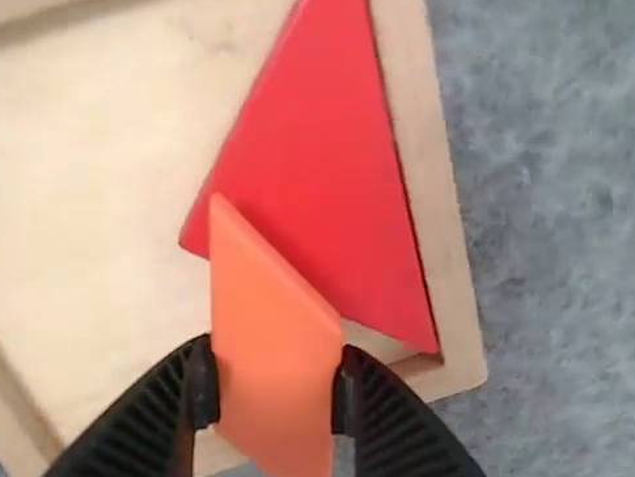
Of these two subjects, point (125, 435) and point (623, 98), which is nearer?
point (125, 435)

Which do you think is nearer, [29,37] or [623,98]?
[29,37]

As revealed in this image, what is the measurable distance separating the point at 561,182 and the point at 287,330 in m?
0.084

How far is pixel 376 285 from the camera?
0.152 m

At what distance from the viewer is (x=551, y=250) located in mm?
164

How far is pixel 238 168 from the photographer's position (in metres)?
0.132

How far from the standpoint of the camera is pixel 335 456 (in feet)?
0.580

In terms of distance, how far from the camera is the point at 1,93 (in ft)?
0.389

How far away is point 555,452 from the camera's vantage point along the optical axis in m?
0.199

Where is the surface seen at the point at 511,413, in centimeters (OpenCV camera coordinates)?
(6.0, 5.4, 18.7)

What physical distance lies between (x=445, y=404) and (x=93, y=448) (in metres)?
0.117

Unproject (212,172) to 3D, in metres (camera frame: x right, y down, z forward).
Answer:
(-0.023, -0.015, 0.132)

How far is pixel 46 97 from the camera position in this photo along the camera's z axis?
0.121 meters

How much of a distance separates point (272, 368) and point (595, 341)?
0.110m

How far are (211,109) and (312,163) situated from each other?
25 millimetres

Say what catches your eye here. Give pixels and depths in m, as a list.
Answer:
- red triangle (331,203): 0.141 m

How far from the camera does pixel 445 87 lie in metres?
0.137
